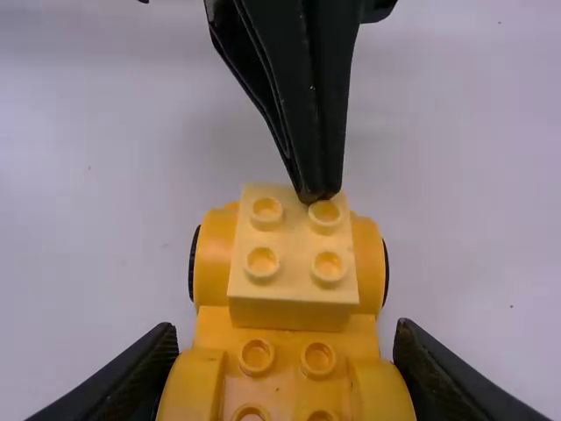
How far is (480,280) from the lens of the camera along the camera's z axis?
0.432 feet

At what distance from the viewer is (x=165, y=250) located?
0.136 m

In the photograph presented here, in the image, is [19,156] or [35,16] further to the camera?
[35,16]

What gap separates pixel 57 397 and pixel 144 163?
4.08 inches

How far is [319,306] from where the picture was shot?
84 mm

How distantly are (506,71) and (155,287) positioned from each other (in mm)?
274

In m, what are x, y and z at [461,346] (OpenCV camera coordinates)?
(0.061, 0.044, 0.115)

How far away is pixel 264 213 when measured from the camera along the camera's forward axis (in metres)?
0.095

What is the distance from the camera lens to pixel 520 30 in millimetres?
297

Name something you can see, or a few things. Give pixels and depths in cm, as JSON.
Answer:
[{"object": "pale block", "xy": [294, 305], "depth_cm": 8.4}]

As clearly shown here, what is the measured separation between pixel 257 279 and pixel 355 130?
0.440ft

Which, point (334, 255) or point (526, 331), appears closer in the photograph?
point (334, 255)

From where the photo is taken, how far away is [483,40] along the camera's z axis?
0.280 meters

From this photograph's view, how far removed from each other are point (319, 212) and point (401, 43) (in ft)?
0.774

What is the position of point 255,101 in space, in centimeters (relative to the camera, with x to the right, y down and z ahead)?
(-0.9, -3.8, 11.4)

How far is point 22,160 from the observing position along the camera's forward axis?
166 millimetres

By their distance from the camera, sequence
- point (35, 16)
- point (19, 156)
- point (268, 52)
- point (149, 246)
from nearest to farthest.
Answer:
point (268, 52) → point (149, 246) → point (19, 156) → point (35, 16)

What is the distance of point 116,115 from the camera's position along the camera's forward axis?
193mm
